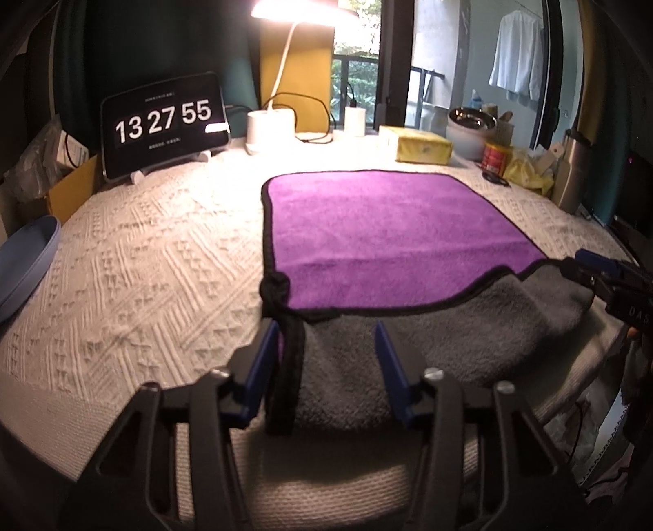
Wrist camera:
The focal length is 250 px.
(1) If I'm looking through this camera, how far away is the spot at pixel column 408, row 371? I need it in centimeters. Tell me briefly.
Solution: Somewhere near 8 cm.
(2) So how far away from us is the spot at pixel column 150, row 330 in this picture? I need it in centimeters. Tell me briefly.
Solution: 13 cm, roughly.
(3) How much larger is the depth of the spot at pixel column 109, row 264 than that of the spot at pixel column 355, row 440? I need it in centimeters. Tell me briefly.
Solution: By about 8 cm.
